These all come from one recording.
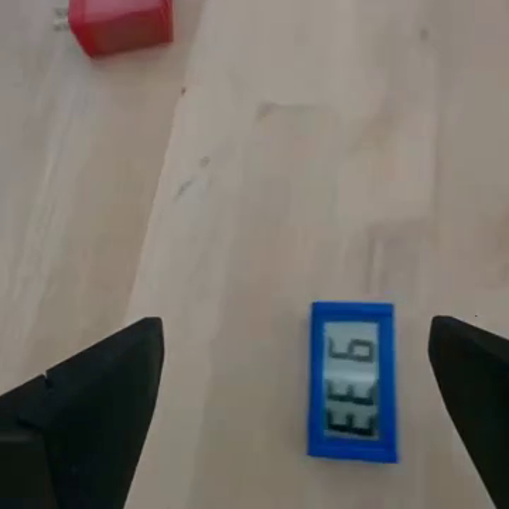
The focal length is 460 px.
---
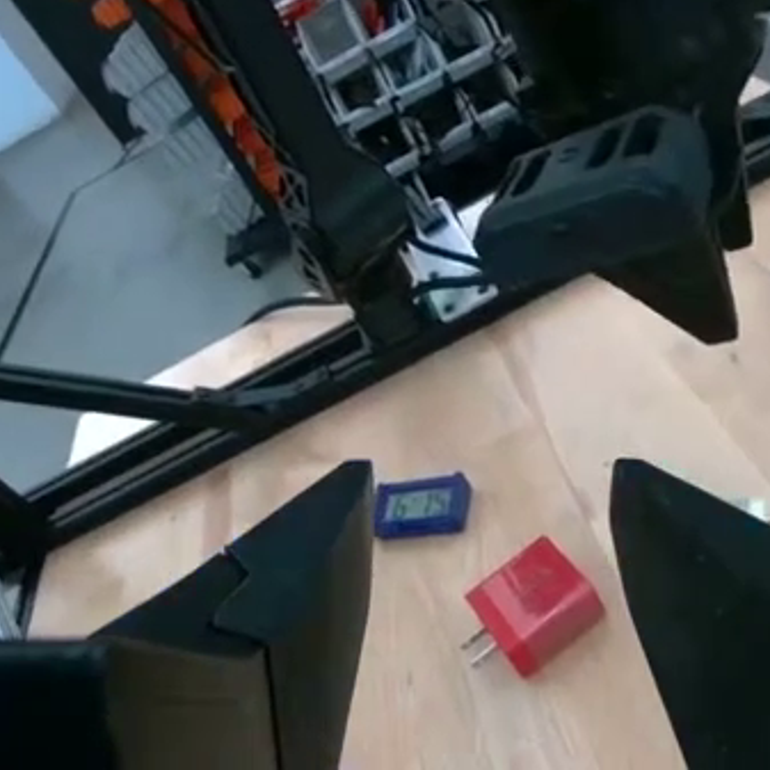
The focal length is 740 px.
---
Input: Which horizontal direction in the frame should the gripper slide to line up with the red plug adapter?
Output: right
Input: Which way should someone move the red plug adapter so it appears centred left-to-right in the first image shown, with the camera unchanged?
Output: right
